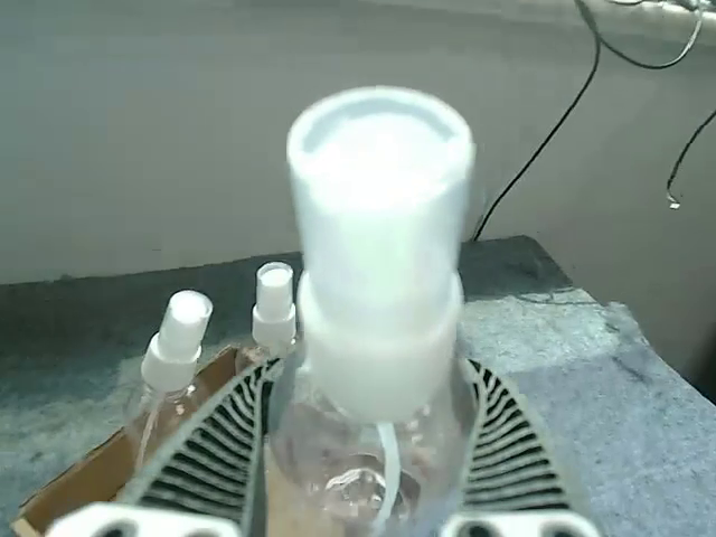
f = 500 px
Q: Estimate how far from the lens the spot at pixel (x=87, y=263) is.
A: ~447 mm
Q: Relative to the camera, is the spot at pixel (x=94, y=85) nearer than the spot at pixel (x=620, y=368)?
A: yes
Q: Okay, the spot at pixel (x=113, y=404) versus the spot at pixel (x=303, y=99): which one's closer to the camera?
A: the spot at pixel (x=113, y=404)
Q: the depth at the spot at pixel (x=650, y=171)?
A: ~599 mm
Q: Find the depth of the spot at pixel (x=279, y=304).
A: ~254 mm
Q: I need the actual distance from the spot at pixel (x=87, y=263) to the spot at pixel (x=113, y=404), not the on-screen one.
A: ~160 mm
